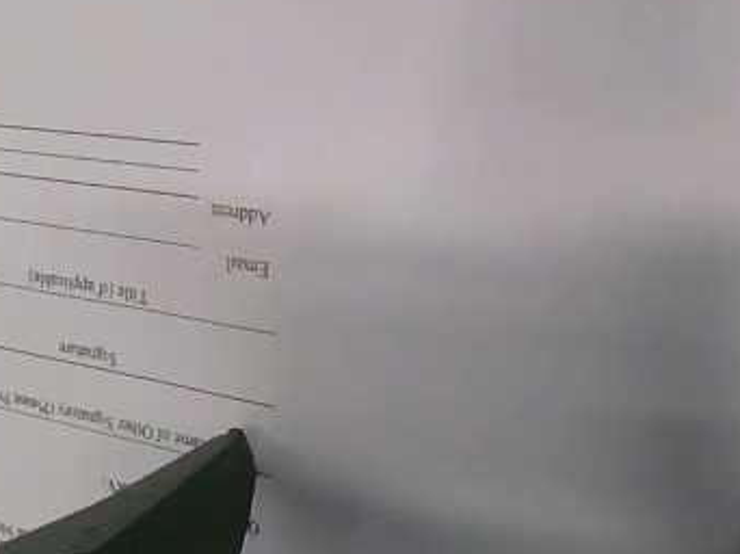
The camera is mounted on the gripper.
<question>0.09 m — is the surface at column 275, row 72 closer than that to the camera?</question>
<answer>No</answer>
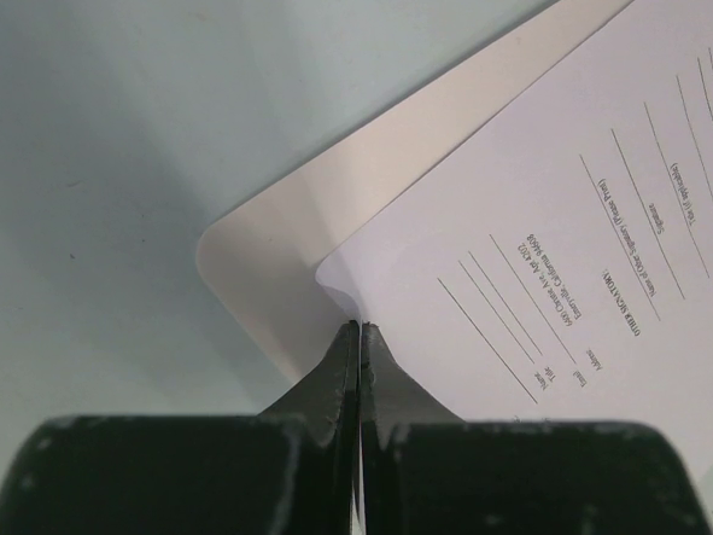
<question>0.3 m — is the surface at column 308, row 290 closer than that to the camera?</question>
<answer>Yes</answer>
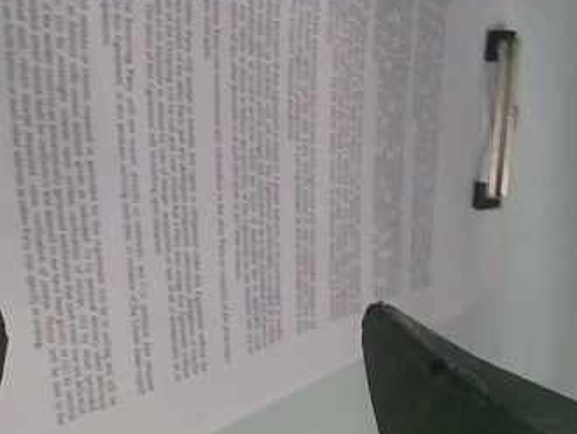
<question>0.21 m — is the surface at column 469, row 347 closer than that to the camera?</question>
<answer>No</answer>
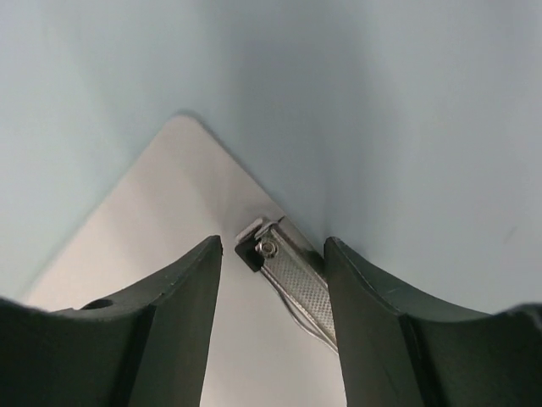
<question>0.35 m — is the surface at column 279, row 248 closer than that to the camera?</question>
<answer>Yes</answer>
